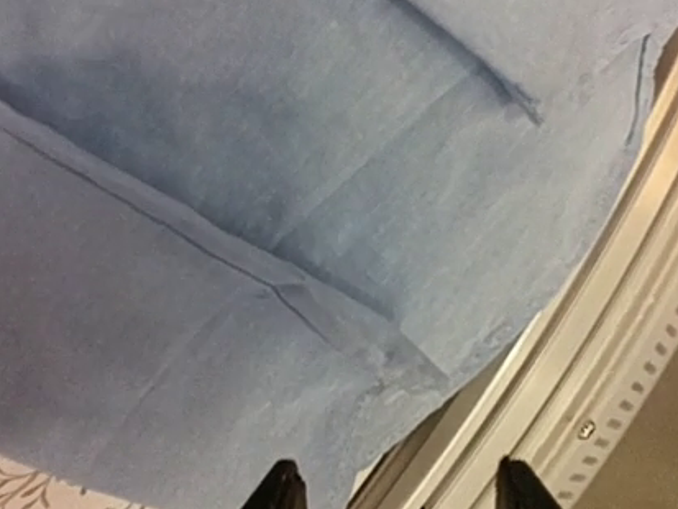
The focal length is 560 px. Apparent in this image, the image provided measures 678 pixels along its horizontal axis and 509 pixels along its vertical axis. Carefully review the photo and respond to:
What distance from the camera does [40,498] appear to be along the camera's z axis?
130mm

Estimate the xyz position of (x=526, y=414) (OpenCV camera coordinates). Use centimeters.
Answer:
(7.4, 6.6, 21.0)

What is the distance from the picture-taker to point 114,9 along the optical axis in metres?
0.10

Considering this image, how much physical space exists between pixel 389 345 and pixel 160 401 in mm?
64

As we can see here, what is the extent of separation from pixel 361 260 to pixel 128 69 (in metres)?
0.07

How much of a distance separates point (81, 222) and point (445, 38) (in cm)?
9.3

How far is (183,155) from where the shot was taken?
0.375ft

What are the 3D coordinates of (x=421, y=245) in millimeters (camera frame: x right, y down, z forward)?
(22, -2, 151)

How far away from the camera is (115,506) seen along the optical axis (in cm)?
14.2

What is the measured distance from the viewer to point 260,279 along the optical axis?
0.13 metres

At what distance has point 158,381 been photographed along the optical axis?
5.09 inches

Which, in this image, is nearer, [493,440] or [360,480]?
[360,480]

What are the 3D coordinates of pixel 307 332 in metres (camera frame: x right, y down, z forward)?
(-0.008, 0.020, 0.140)

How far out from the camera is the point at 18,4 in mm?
88

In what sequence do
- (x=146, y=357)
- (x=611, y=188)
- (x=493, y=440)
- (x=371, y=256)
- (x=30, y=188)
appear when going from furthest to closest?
(x=493, y=440), (x=611, y=188), (x=371, y=256), (x=146, y=357), (x=30, y=188)

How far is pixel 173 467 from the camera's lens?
0.460 feet

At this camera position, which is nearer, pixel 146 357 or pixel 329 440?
pixel 146 357

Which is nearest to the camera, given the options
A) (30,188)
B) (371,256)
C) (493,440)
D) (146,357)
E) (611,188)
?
(30,188)

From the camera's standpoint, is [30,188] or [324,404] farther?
[324,404]

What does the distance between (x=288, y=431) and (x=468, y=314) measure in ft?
0.21

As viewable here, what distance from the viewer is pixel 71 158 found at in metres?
0.10

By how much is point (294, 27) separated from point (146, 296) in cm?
6.7
